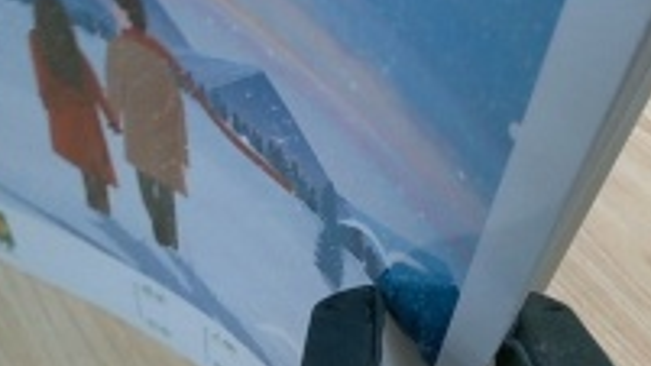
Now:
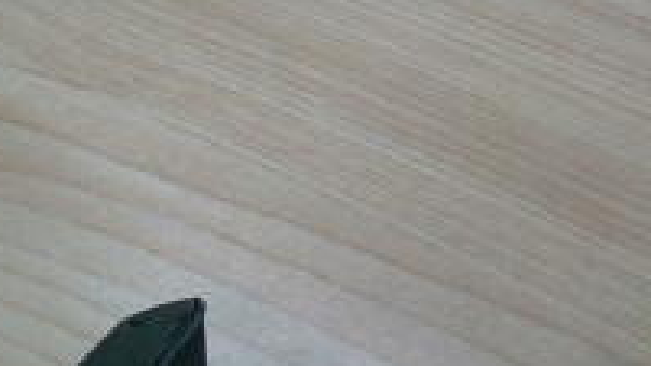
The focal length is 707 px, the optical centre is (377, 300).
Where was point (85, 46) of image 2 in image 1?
hidden
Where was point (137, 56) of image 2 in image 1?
hidden
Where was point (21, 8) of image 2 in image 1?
hidden
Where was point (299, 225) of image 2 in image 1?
out of view
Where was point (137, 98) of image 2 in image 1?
out of view
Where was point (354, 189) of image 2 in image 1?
out of view
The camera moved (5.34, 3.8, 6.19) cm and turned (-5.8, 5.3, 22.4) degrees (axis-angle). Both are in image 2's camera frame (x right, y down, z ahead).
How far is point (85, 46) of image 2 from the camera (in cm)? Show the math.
Same point in image 1: hidden, so can't triangulate
Depth ≈ 14.8 cm
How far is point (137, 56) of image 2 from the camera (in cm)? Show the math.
Same point in image 1: hidden, so can't triangulate
Depth ≈ 14.6 cm
